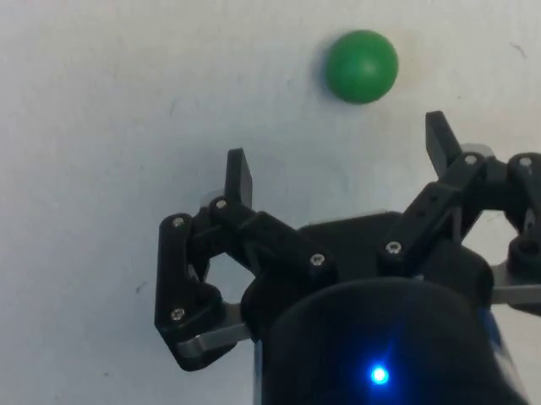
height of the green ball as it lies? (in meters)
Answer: Around 0.041 m
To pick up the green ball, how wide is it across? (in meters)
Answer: Around 0.042 m
